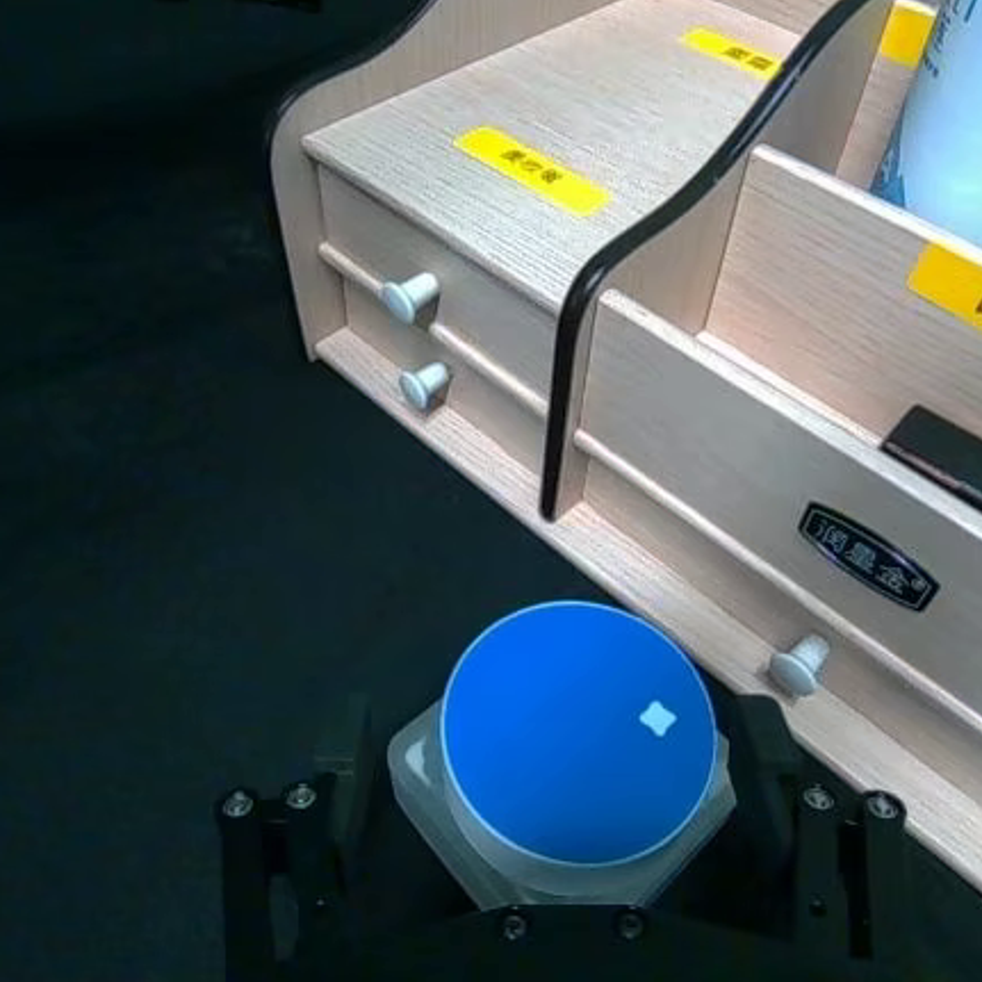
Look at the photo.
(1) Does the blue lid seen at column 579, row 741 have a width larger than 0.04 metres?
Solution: yes
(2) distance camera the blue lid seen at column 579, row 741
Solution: ~17.0 centimetres
